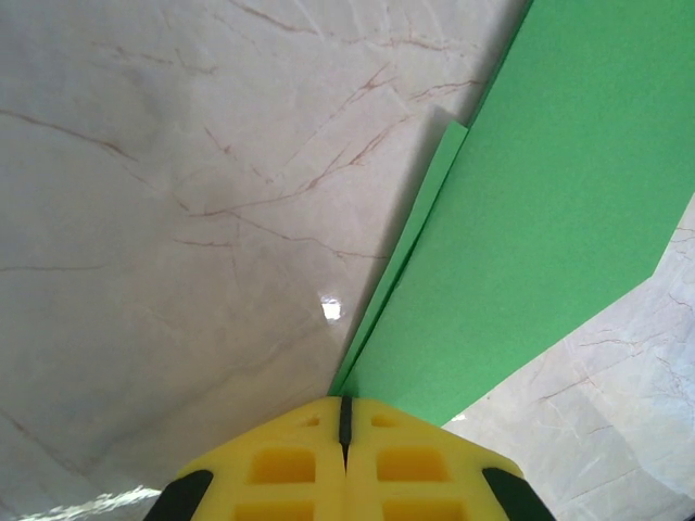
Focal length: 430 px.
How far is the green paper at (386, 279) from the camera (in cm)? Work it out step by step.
Real size ≈ 5.9 cm
Edges: (333, 393), (459, 125)
Size in the image = √((459 - 333)² + (393 - 125)²) = 296 px
Depth = focal length × real size / size in the image = 430 × 5.9 / 296 = 8.6 cm
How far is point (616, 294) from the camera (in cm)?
13.7
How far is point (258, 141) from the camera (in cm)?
6.3
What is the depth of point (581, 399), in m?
0.153
